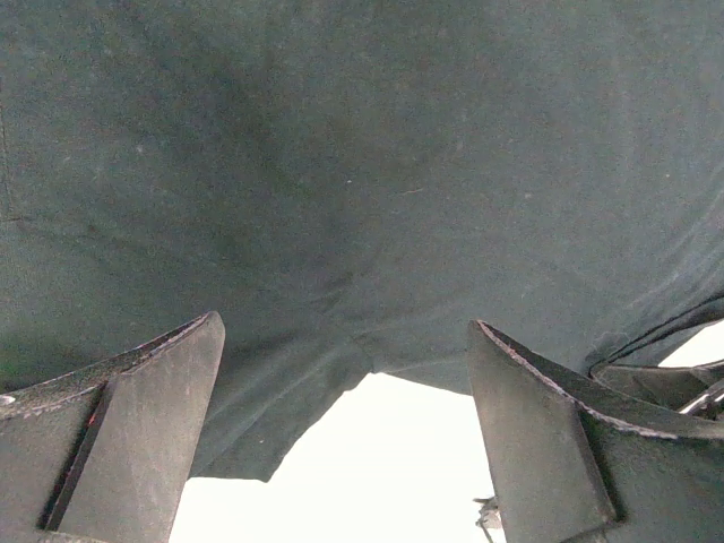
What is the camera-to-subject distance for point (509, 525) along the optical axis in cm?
10.5

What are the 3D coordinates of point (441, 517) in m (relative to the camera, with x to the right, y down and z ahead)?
(0.092, 0.275, 0.497)

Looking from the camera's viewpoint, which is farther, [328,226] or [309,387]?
[309,387]

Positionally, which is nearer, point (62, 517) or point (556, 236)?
point (62, 517)

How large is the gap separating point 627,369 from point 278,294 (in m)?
0.326

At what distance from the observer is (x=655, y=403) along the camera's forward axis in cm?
37.1

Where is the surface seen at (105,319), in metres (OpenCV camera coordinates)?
(-0.132, 0.023, 0.228)

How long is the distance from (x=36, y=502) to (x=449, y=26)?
0.233 meters

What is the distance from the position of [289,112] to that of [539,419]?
0.174m

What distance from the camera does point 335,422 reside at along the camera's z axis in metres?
0.344

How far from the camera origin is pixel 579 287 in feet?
1.199

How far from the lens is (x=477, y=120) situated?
247mm

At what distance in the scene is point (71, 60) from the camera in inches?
6.64

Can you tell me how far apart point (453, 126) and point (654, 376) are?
0.970 ft

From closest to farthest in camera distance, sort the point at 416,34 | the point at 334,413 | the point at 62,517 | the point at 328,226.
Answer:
the point at 62,517 < the point at 416,34 < the point at 328,226 < the point at 334,413

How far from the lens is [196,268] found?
232 millimetres

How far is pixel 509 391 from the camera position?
0.346ft

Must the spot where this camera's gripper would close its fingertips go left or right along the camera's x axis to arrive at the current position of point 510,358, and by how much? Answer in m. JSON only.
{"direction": "right", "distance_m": 0.042}

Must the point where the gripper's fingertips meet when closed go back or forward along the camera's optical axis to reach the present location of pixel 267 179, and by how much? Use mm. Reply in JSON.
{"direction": "forward", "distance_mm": 72}

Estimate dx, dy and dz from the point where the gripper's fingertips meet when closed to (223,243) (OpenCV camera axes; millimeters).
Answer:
(-65, -34, 81)

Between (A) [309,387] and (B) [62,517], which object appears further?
(A) [309,387]

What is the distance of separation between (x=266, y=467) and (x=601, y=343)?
1.078 feet

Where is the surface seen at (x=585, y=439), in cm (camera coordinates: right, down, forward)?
(3.6, 2.6, 7.0)

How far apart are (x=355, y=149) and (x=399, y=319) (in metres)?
0.127

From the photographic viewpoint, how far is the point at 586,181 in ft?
0.992

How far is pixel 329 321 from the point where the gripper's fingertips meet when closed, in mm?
136

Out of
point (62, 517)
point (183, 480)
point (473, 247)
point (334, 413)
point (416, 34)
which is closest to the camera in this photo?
point (62, 517)
